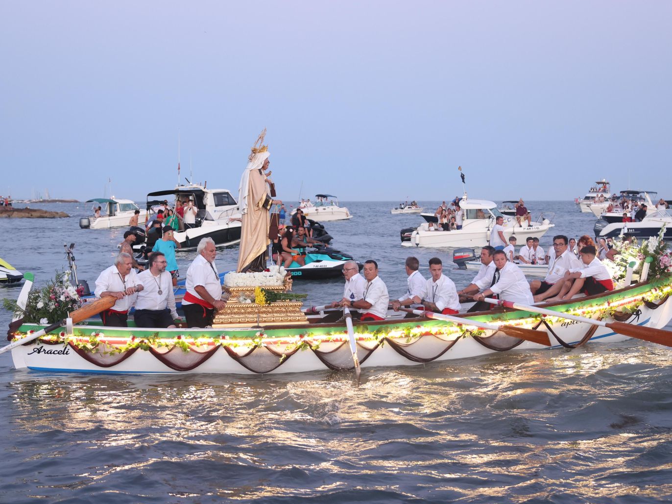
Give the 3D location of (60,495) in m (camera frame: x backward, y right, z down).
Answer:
(-7.14, -2.89, 2.55)

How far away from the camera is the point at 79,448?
8419mm

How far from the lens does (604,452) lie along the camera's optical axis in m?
8.52

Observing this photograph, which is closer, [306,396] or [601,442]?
[601,442]

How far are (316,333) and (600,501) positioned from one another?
520cm

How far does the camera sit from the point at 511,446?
8.68m

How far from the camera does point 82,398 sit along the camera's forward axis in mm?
10359

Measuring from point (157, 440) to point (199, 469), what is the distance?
1.10m

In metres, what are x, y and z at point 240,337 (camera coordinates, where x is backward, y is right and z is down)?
(-11.10, -1.54, 1.38)

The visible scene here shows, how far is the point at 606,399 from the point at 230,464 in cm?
591

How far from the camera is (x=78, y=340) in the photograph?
10856 mm

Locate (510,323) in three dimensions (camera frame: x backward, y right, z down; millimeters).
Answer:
(-12217, 3019, 1244)

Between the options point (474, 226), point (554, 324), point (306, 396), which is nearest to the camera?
point (306, 396)

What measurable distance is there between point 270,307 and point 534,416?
443 cm

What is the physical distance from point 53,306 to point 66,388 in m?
1.33

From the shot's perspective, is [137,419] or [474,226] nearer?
[137,419]

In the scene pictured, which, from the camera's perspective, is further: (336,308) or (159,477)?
(336,308)

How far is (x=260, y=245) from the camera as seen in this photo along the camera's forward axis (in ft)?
41.9

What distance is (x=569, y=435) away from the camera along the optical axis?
9138 mm

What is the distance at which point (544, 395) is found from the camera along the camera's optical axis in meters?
10.8

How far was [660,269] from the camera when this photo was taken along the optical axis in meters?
14.4

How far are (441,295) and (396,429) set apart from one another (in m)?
3.72

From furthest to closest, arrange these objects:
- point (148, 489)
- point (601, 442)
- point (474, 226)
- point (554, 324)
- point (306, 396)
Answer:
1. point (474, 226)
2. point (554, 324)
3. point (306, 396)
4. point (601, 442)
5. point (148, 489)
